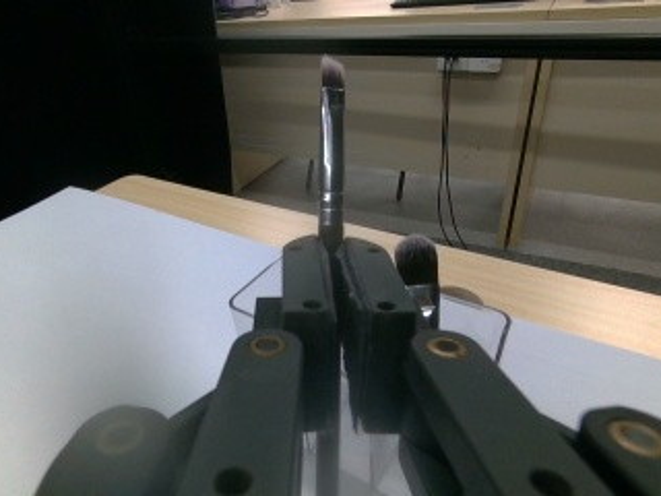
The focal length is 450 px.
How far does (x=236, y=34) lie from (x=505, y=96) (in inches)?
30.34

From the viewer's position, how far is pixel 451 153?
1.445m

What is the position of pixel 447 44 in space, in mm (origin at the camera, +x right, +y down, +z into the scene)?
(233, -411, 924)

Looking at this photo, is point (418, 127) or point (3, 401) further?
point (418, 127)

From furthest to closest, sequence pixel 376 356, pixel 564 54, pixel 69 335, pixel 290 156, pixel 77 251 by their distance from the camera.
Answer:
pixel 290 156 → pixel 564 54 → pixel 77 251 → pixel 69 335 → pixel 376 356

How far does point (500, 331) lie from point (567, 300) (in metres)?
0.223

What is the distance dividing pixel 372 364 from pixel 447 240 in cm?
159.1

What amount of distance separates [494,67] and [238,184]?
1.169 meters

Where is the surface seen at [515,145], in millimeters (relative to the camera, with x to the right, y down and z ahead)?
(536, -299, 1356)

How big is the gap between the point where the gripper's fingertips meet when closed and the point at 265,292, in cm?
13.8

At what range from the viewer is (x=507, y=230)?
1533 millimetres

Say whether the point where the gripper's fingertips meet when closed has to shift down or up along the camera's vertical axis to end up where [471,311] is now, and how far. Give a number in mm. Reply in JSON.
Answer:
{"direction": "down", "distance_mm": 24}

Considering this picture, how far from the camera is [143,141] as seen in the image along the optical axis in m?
1.377

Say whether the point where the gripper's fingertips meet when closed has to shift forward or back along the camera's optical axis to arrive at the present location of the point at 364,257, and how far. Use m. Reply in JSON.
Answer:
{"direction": "back", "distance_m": 0.026}

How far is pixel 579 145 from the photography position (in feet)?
4.233

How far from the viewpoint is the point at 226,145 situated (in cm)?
138.8

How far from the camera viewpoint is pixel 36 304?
39.5 centimetres

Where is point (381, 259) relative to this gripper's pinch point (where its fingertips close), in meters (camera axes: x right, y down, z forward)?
(0.010, -0.004, -0.027)

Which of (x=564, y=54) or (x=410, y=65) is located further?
(x=410, y=65)

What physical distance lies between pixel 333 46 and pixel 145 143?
70.8 centimetres

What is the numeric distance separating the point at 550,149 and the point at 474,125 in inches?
8.69

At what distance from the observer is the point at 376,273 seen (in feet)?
0.261

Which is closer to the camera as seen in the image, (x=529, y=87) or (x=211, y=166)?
(x=529, y=87)

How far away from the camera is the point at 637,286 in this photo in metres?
1.408

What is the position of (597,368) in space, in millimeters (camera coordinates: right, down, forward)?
(176, 80, 311)

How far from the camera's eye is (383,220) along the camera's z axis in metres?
1.779

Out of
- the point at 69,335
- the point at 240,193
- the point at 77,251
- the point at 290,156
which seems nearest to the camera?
the point at 69,335
